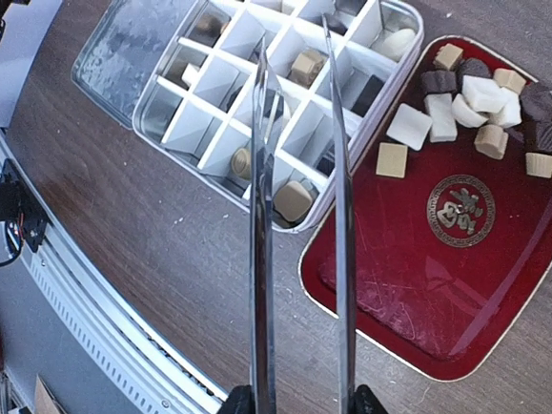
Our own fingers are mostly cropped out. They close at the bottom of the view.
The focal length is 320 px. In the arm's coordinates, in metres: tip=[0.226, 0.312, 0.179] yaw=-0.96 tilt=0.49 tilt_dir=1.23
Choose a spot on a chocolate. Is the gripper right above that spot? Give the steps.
Chocolate: at (538, 104)
Spot straight below the gripper: (301, 399)
Error right in the picture ≈ 0.142 m
Error up in the picture ≈ 0.138 m
Picture right, in the arm's axes = (cos(yaw), sin(yaw)) = (cos(-0.96), sin(-0.96)) = (0.574, -0.819)
Picture up, in the arm's axes = (-sin(yaw), cos(yaw)) = (0.819, 0.574)
Move = error right · picture right + error up · picture up = 0.142 · (0.574, -0.819) + 0.138 · (0.819, 0.574) = (0.195, -0.037) m
Goal = tip + move = (0.226, 0.312) + (0.195, -0.037) = (0.421, 0.275) m
Length of the move = √(0.195² + (-0.037)²) = 0.198 m
Lined up (within 0.02 m)? 0.198 ≥ 0.02, so no
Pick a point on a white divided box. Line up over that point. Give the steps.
White divided box: at (197, 123)
Spot straight below the gripper: (301, 399)
Error right in the picture ≈ -0.127 m
Error up in the picture ≈ 0.141 m
Picture right, in the arm's axes = (cos(yaw), sin(yaw)) = (cos(-0.96), sin(-0.96)) = (0.574, -0.819)
Picture up, in the arm's axes = (-sin(yaw), cos(yaw)) = (0.819, 0.574)
Move = error right · picture right + error up · picture up = -0.127 · (0.574, -0.819) + 0.141 · (0.819, 0.574) = (0.043, 0.185) m
Goal = tip + move = (0.226, 0.312) + (0.043, 0.185) = (0.269, 0.497) m
Length of the move = √(0.043² + 0.185²) = 0.190 m
Lined up before the move (within 0.02 m)? 0.190 ≥ 0.02, so no
